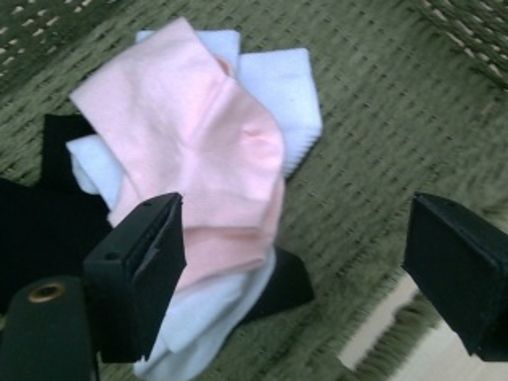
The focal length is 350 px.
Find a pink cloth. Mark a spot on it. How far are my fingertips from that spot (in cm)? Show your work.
Where the fingertips would meet: at (291, 216), depth ~ 11.4 cm
Pink cloth: at (190, 132), depth ~ 17.8 cm
Forward = object depth - fingertip depth = 17.8 - 11.4 = 6.4 cm
Right of the fingertips ~ -4.6 cm
Down from the fingertips ~ -3.8 cm
Straight-line distance = sqrt(forward**2 + right**2 + down**2) = sqrt(6.4**2 + (-4.6)**2 + (-3.8)**2) = 8.7 cm
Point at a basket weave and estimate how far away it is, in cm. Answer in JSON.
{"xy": [458, 84], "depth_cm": 25.8}
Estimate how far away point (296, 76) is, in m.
0.239
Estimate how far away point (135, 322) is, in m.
0.069
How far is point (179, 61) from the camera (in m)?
0.191
